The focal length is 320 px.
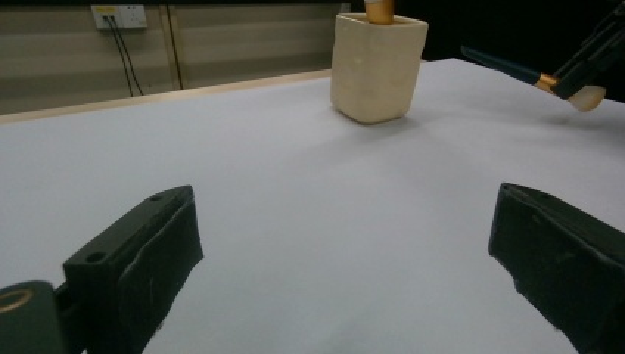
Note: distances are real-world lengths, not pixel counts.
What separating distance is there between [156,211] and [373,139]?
292 mm

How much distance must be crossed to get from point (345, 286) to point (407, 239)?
62mm

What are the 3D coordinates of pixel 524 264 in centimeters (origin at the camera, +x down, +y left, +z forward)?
(2.2, -5.4, 8.2)

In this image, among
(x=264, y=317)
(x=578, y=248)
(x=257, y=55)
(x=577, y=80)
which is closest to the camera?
(x=578, y=248)

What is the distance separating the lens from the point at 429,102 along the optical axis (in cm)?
45.3

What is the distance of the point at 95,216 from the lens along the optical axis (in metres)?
0.226

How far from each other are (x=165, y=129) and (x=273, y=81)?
0.861ft

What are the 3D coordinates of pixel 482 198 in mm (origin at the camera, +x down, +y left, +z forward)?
(17, -142, 266)

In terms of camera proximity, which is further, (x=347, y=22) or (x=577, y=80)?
(x=577, y=80)

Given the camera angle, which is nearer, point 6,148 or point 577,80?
point 6,148

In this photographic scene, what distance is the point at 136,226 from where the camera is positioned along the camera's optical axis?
70 millimetres

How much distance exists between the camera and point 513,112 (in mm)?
436

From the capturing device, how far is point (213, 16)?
138.6 cm

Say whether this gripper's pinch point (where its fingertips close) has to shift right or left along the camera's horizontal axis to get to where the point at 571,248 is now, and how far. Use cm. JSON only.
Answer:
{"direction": "right", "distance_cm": 4.6}

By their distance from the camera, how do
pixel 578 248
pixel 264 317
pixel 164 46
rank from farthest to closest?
pixel 164 46, pixel 264 317, pixel 578 248

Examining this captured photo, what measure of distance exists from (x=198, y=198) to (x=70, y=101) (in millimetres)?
1317

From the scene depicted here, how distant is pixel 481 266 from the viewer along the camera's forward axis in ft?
0.670

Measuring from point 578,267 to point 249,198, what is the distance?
0.698 feet

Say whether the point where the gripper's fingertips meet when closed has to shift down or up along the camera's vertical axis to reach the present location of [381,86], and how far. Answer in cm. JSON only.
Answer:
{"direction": "up", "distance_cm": 10.6}

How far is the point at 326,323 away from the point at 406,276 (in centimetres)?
5.9

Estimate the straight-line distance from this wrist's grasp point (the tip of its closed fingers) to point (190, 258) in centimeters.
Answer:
5.2

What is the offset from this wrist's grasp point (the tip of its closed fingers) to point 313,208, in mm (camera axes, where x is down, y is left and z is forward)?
(16, 9, 131)

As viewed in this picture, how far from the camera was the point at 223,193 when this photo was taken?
25.4 centimetres

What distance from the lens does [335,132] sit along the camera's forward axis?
357 mm

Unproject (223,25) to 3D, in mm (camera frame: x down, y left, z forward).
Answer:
(-680, 402, 1428)

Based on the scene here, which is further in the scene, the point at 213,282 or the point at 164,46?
the point at 164,46

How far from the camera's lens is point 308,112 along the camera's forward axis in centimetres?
39.7
